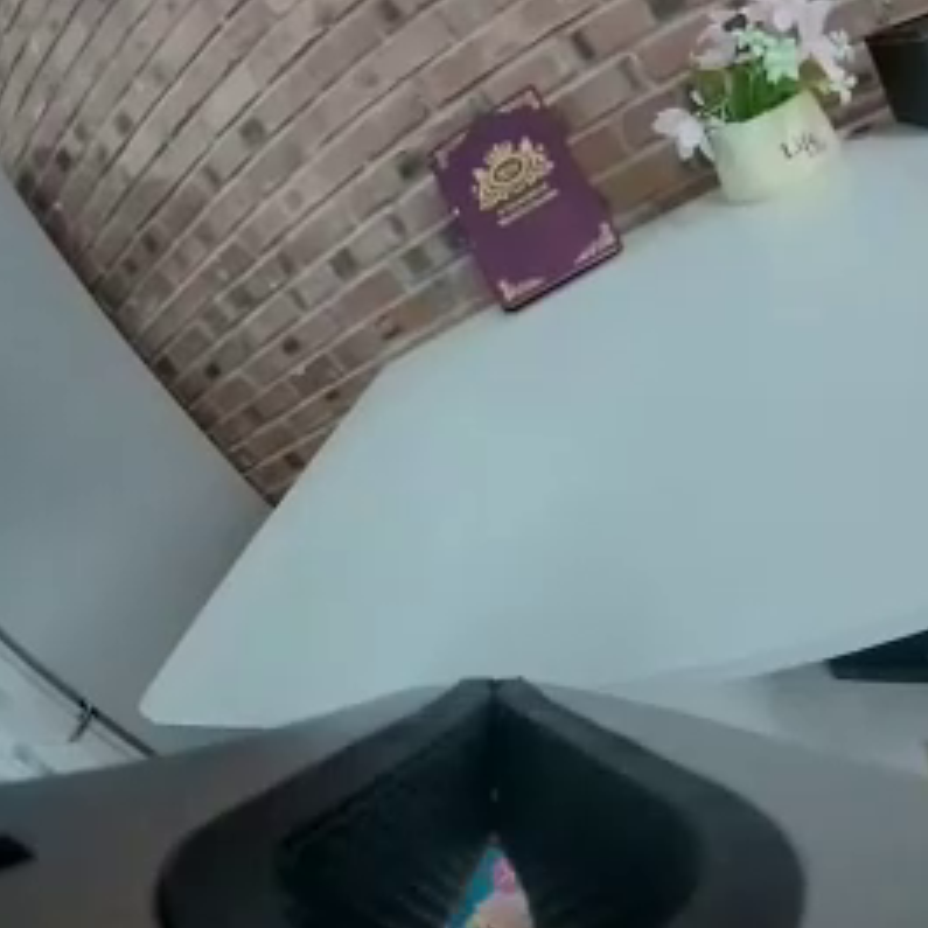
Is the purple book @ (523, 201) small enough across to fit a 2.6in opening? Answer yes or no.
No.
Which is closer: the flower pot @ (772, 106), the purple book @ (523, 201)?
The flower pot.
